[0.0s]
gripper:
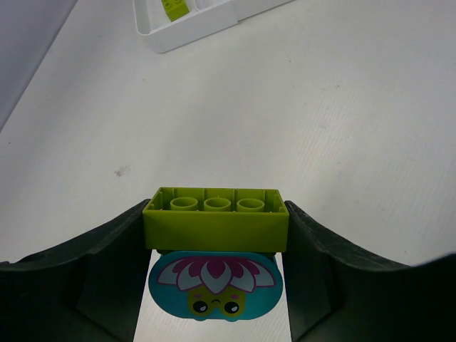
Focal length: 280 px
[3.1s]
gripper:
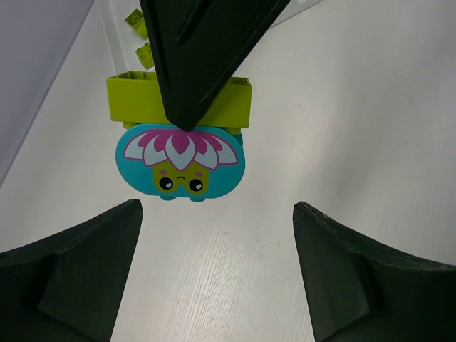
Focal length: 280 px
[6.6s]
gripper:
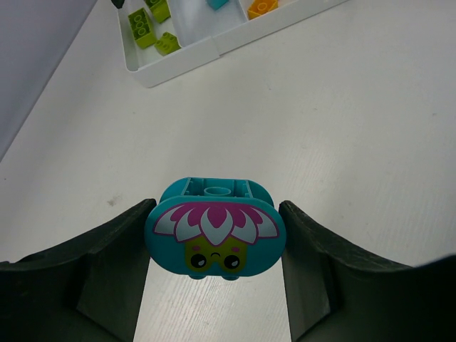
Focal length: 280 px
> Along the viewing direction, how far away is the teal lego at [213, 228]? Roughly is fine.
118 millimetres.
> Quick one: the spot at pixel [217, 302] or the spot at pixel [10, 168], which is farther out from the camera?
The spot at pixel [10, 168].
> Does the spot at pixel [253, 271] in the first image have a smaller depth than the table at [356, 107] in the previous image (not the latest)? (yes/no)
Yes.
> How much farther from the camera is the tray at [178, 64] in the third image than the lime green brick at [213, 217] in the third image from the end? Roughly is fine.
291 millimetres.
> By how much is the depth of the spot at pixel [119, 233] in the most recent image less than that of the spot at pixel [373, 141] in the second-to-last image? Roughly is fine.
232 millimetres.
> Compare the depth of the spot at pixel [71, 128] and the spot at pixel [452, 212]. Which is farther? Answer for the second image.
The spot at pixel [71, 128].
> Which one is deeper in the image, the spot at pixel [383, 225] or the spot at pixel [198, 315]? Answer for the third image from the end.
The spot at pixel [383, 225].
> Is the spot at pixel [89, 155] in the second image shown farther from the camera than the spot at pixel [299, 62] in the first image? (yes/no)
Yes.
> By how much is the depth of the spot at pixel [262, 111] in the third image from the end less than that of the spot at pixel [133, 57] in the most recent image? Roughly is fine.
96 millimetres.
